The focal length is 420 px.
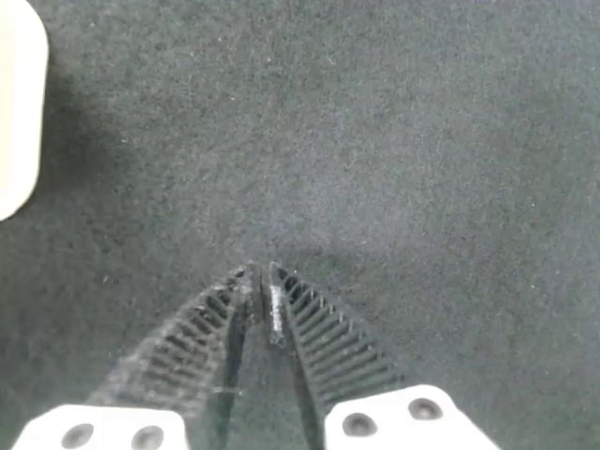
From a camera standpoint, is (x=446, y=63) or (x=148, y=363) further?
(x=446, y=63)

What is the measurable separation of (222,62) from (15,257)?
0.089m

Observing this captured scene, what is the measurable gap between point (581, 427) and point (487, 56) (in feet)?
0.443

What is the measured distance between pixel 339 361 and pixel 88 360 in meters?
0.085

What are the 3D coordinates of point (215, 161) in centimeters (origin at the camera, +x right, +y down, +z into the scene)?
(-2.6, -1.8, 13.9)

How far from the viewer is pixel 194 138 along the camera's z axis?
0.138m

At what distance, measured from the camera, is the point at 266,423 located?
0.137 metres

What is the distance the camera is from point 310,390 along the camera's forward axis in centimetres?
8.5

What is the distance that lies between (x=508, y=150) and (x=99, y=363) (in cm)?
15.3

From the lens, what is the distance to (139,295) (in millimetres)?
135

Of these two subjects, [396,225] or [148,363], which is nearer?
[148,363]

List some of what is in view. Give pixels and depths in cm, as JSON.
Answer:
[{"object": "table", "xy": [422, 142], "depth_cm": 14.6}]

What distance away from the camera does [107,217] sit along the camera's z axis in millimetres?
134

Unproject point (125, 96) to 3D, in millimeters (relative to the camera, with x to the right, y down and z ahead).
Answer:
(-54, -39, 136)

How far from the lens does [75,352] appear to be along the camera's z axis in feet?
0.432

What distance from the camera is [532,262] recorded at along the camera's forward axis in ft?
0.492

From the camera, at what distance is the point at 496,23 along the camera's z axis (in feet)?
0.496

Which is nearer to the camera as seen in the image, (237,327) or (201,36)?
(237,327)
